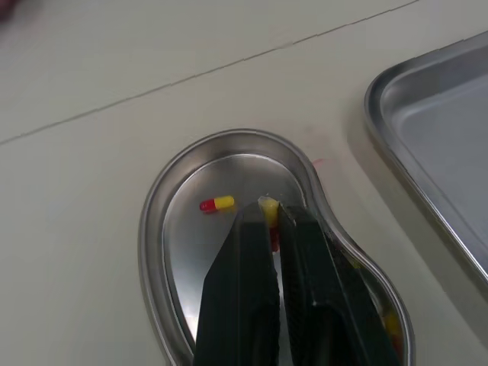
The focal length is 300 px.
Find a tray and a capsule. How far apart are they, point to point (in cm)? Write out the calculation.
Tray: pixel (248, 164), depth ~ 21.6 cm
Capsule: pixel (221, 202), depth ~ 20.0 cm
Gap across the image ~ 3.2 cm
Depth gap = 21.6 - 20.0 = 1.6 cm
Total distance = sqrt(gap across the image**2 + depth gap**2) = sqrt(3.2**2 + 1.6**2) = 3.6 cm
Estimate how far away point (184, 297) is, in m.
0.180
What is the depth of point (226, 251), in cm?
7.3
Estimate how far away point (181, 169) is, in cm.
21.8
